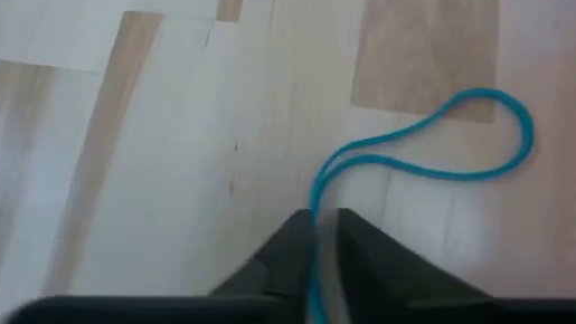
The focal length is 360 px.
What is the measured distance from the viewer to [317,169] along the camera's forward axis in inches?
4.50

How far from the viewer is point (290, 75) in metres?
0.121

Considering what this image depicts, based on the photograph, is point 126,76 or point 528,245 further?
point 126,76

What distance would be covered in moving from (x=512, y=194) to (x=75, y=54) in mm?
153

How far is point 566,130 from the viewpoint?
0.363 feet

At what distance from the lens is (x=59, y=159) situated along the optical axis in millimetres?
122

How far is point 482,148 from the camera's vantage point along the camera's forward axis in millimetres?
112

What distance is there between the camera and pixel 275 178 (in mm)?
115

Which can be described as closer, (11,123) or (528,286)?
(528,286)

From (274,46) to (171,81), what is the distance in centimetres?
3.7

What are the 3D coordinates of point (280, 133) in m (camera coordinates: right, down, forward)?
(-0.003, -0.009, 0.118)

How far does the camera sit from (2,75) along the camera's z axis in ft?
0.426

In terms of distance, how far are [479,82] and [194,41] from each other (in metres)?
0.096

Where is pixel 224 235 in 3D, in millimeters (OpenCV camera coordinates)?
(-20, 23, 112)

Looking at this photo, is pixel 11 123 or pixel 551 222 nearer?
pixel 551 222

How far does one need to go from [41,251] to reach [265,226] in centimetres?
7.3

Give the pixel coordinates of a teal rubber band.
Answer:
(466,142)

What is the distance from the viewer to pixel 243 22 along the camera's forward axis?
12.7cm
